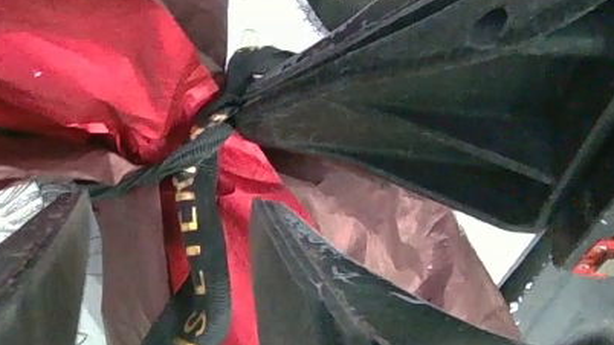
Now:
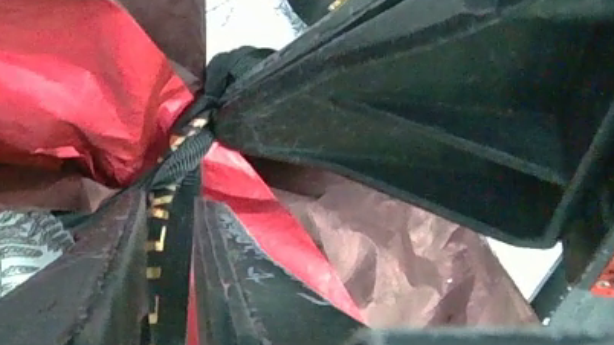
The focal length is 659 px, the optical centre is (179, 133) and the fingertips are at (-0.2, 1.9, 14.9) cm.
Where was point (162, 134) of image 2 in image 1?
[185, 118]
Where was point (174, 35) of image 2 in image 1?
[202, 28]
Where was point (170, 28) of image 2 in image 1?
[198, 21]
